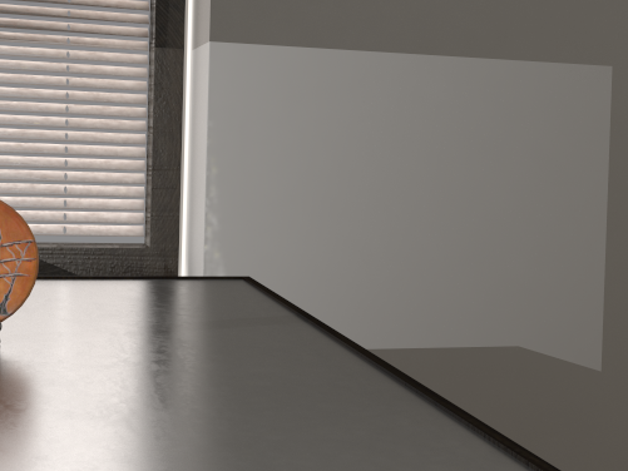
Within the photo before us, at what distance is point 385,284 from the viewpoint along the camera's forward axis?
286 cm

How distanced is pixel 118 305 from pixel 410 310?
120 cm

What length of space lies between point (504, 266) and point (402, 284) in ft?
0.95

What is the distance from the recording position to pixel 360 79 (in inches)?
110

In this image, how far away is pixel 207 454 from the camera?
966 millimetres

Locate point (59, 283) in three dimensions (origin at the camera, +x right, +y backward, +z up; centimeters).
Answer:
(-46, -208, -9)

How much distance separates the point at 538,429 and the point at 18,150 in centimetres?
156

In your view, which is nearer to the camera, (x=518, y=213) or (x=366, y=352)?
(x=366, y=352)

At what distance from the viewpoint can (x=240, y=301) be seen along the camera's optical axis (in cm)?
191

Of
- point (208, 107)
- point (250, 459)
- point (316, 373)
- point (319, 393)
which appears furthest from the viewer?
point (208, 107)

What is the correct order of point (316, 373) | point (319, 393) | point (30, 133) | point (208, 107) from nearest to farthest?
point (319, 393) → point (316, 373) → point (208, 107) → point (30, 133)

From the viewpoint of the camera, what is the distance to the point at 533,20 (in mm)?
2902

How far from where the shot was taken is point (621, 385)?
3057 mm

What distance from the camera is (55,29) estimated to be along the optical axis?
2.90 metres

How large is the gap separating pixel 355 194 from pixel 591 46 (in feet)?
2.52

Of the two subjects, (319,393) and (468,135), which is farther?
(468,135)

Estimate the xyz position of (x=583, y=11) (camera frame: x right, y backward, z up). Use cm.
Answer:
(72, -294, 60)

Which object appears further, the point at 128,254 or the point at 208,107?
the point at 128,254

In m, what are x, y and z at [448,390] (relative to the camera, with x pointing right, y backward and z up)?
(0.36, -2.93, -0.41)

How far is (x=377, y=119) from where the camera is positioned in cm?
282

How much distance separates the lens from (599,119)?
2.97 meters

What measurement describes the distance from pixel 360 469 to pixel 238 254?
1.85 metres

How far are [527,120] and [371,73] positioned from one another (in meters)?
0.45
